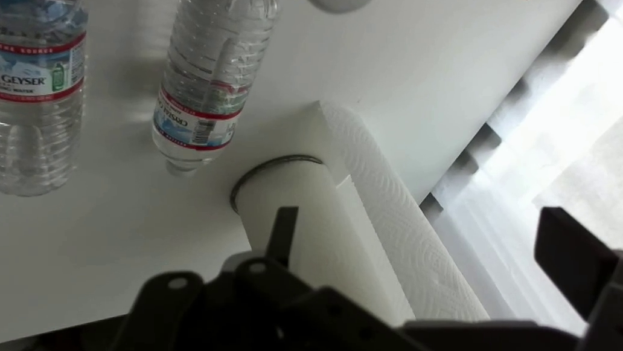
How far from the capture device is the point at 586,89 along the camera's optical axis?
20.23 inches

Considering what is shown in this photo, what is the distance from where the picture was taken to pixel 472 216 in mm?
699

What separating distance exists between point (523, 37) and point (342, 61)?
236mm

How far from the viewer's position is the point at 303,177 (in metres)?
0.505

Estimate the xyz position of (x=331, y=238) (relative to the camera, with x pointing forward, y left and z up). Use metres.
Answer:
(0.455, -0.021, -0.065)

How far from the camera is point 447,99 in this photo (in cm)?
54.7

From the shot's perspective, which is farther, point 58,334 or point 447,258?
point 58,334

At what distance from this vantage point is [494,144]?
0.635m

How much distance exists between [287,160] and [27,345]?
45.37 inches

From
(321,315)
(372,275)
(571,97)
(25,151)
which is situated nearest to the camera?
(321,315)

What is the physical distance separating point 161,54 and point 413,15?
23.4 cm

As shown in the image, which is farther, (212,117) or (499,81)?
(499,81)

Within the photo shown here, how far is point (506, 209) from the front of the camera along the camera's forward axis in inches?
25.31

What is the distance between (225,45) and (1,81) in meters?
0.127

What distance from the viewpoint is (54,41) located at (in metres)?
0.256

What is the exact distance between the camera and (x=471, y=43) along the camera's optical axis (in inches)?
18.94

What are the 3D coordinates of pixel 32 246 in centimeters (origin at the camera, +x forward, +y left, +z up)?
(48.5, 29.0, -7.4)

